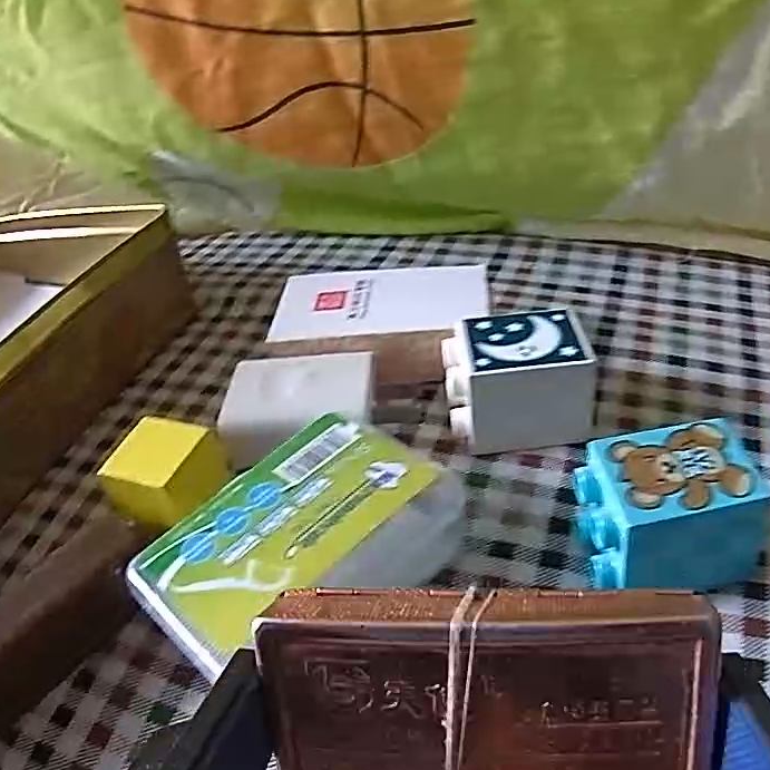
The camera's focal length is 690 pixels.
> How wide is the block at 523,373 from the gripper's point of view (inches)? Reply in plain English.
The estimated width of the block at 523,373 is 1.8in.
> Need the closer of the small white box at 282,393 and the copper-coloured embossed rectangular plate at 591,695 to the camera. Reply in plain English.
Between the small white box at 282,393 and the copper-coloured embossed rectangular plate at 591,695, the lens is nearest to the copper-coloured embossed rectangular plate.
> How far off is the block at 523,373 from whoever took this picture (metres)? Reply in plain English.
The camera sees the block at 523,373 at a depth of 0.192m.
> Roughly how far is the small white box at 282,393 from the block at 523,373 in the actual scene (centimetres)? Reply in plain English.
The Euclidean distance from the small white box at 282,393 to the block at 523,373 measures 7.5cm.
